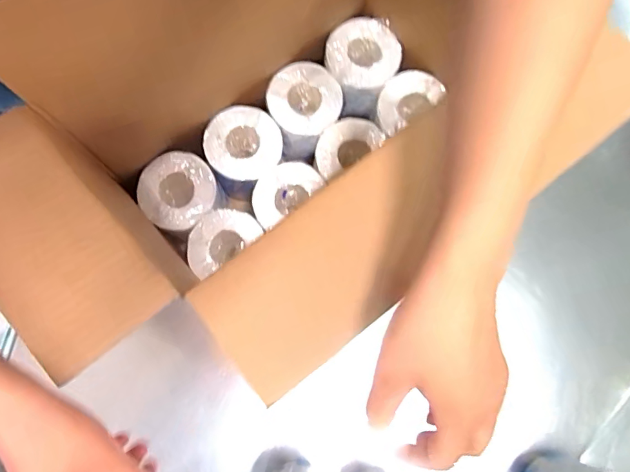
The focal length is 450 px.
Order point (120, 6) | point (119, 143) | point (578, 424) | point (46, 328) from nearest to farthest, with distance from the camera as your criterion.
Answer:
point (46, 328), point (120, 6), point (119, 143), point (578, 424)

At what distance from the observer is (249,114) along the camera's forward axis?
0.58m

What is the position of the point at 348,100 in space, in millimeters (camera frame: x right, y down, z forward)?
(44, -183, 631)

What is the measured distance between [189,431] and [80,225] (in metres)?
0.43

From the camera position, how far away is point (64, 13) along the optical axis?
1.070ft

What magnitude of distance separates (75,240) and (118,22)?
186mm

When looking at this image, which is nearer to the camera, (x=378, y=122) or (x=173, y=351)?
(x=378, y=122)

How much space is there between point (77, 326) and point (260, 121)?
0.36 m

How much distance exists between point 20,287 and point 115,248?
0.230 ft

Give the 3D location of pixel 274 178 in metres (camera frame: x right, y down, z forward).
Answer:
(-0.053, -0.072, 0.573)

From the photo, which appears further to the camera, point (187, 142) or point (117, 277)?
point (187, 142)

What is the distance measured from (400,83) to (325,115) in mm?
110

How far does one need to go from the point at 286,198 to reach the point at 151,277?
11.05 inches

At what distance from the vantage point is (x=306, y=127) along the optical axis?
593mm

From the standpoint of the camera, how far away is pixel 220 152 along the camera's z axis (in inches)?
22.63

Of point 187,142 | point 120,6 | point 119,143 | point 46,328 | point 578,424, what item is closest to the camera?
point 46,328

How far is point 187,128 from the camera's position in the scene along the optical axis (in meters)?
0.57

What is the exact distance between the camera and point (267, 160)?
0.58 meters

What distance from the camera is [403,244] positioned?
0.34 metres

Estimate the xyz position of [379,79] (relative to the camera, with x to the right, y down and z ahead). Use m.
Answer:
(0.082, -0.202, 0.606)

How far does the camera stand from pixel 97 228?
32.9 cm

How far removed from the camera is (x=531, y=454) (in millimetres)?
628

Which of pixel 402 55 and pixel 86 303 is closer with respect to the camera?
pixel 86 303
